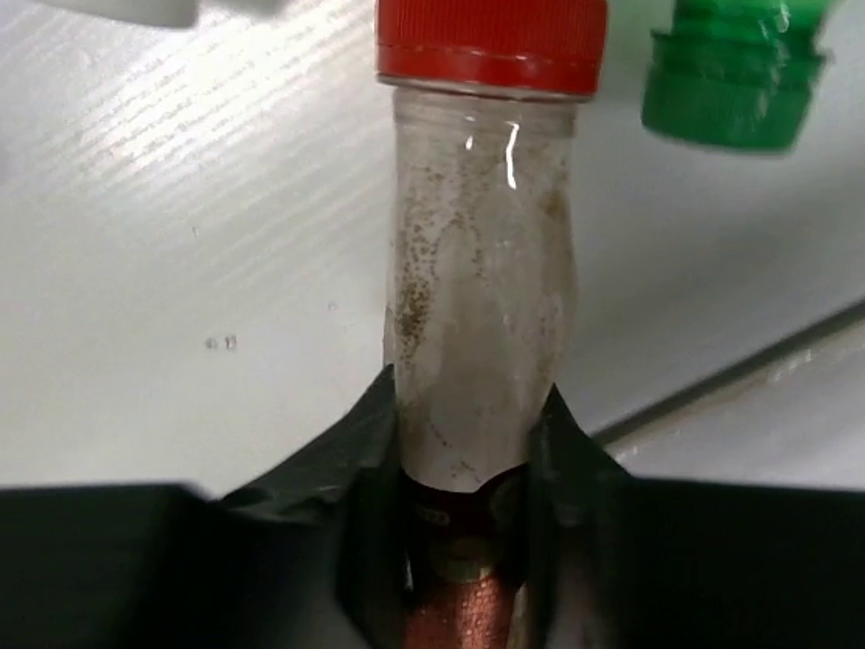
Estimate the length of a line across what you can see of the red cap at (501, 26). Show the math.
True span: about 3.4 cm
Edges: (377, 16), (604, 36)
Span in the image = sqrt((604 - 377)^2 + (36 - 16)^2) = 228 px
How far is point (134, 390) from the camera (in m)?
0.169
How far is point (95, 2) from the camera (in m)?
0.093
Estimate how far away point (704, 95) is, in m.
0.104
